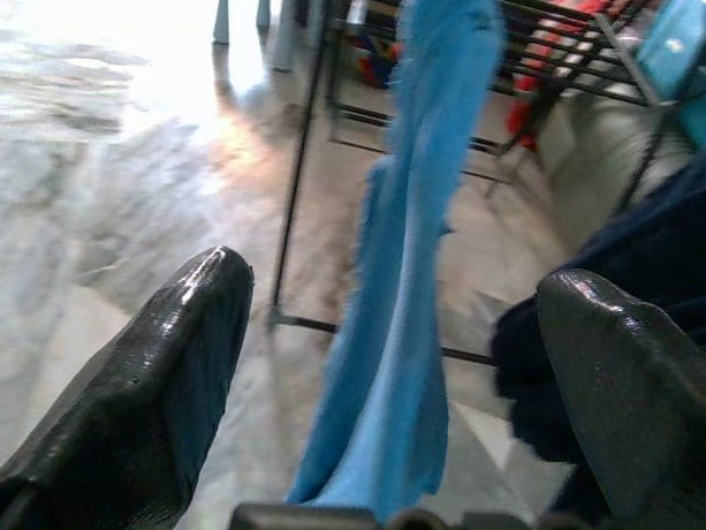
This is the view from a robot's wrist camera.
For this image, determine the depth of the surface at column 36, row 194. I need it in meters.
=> 1.039 m
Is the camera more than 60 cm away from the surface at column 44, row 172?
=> yes
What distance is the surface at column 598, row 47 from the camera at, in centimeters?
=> 98.0 cm
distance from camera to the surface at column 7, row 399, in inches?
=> 30.6 in
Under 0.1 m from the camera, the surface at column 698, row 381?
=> yes
